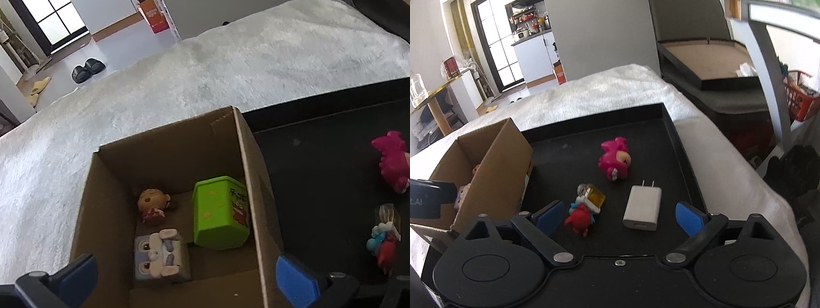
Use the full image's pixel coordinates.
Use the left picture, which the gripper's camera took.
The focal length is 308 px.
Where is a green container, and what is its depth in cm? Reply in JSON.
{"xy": [220, 212], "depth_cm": 25.5}
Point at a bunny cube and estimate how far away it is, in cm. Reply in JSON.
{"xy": [160, 256], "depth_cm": 26.6}
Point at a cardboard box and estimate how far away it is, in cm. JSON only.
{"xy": [247, 164], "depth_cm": 22.1}
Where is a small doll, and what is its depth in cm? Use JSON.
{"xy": [152, 204], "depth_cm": 32.2}
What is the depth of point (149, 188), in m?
0.340
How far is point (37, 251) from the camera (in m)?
0.398
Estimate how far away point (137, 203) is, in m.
0.331
